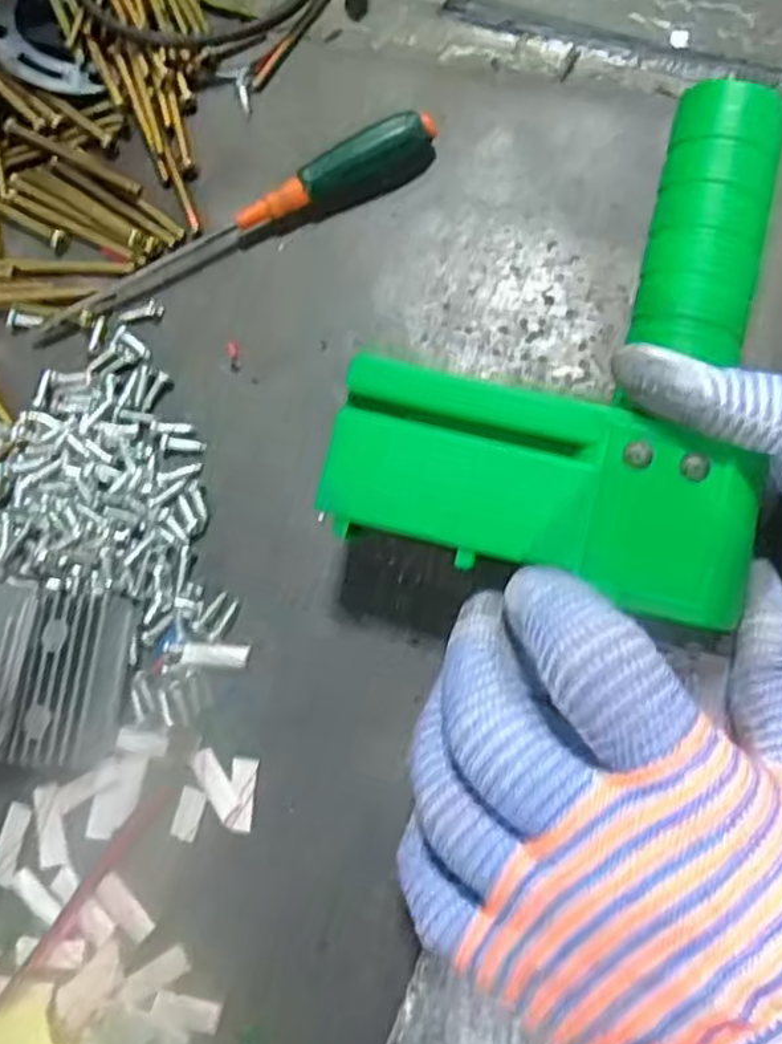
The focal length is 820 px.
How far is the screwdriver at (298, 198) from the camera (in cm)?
28.4
